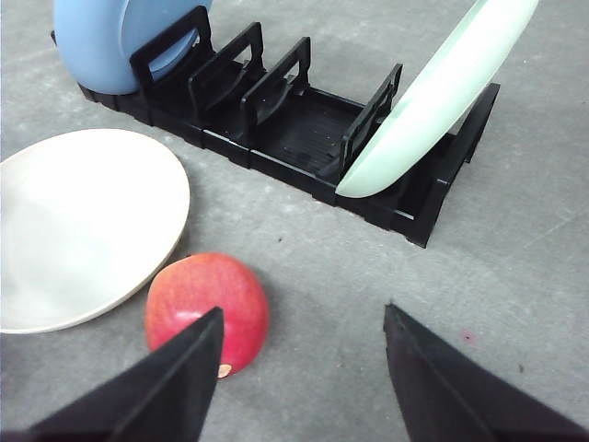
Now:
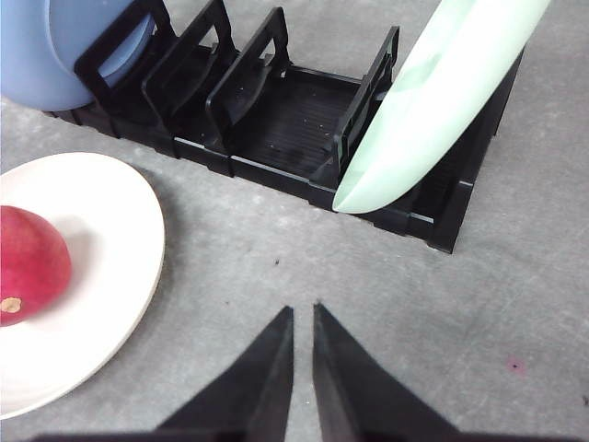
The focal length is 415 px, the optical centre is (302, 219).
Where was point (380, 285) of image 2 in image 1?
[365, 266]
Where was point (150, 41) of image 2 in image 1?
[189, 53]
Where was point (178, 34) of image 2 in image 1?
[215, 49]
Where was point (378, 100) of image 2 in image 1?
[378, 123]
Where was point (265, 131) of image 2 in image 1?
[280, 136]
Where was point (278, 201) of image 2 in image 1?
[286, 192]
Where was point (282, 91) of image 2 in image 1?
[298, 107]
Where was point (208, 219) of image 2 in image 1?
[224, 199]
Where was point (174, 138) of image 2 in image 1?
[203, 130]
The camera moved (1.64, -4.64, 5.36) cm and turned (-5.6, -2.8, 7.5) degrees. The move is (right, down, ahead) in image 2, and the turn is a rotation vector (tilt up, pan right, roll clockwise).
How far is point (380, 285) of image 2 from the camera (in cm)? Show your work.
In image 1: (365, 266)
Lens distortion: small
Corrected for the turn = (365, 266) rotated by (5.6, 2.8, -7.5) degrees = (388, 216)
Disparity in y = 216 - 285 = -69 px
Pixels from centre = 216 - 219 = -3 px
Depth = (focal length * move down - pixels from centre * move ahead) / disparity = (415 * (-4.64) - (-3) * 5.36) / (-69) = (-1925.6 - (-16.08)) / (-69) = -1909.52 / (-69) = 27.7 cm
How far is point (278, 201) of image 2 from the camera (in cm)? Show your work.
In image 1: (286, 192)
Lens distortion: small
Corrected for the turn = (286, 192) rotated by (5.6, 2.8, -7.5) degrees = (300, 152)
Disparity in y = 152 - 201 = -49 px
Pixels from centre = 152 - 219 = -67 px
Depth = (focal length * move down - pixels from centre * move ahead) / disparity = (415 * (-4.64) - (-67) * 5.36) / (-49) = (-1925.6 - (-359.12)) / (-49) = -1566.48 / (-49) = 32.0 cm
